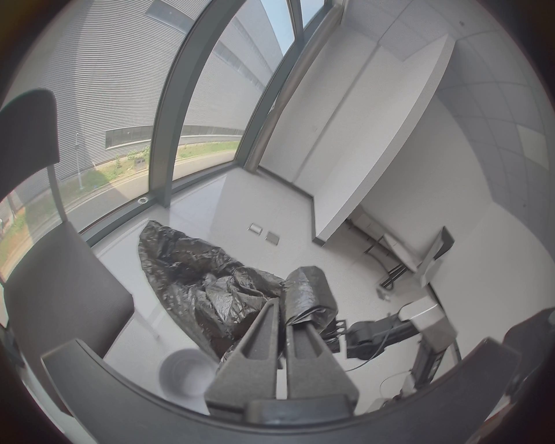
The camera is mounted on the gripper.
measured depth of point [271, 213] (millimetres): 1611
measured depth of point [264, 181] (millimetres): 2210
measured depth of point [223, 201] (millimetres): 1357
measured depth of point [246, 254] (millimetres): 1044
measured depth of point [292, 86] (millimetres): 1531
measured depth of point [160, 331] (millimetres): 454
